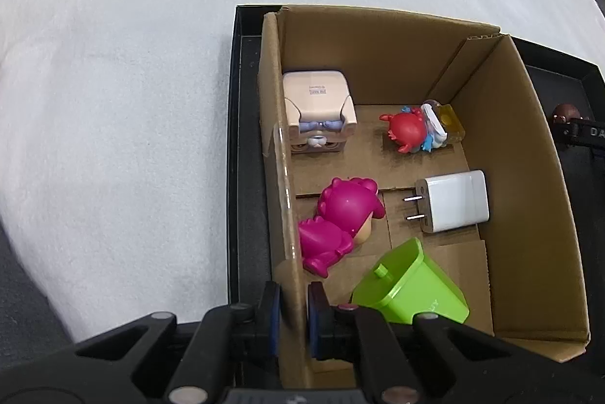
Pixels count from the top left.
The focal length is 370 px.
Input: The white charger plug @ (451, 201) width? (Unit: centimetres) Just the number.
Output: 3.8
